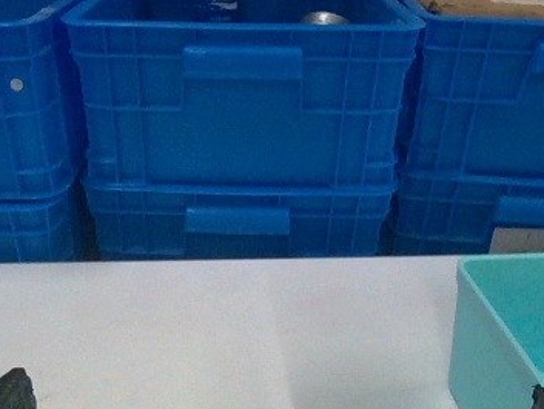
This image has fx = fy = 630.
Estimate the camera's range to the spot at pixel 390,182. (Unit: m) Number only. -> 0.625
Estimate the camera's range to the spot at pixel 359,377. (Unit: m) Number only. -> 0.455
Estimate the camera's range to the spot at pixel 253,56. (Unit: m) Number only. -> 0.536
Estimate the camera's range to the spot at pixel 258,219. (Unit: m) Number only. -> 0.612
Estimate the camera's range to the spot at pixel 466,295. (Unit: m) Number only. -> 0.395
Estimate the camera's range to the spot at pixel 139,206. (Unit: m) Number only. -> 0.616
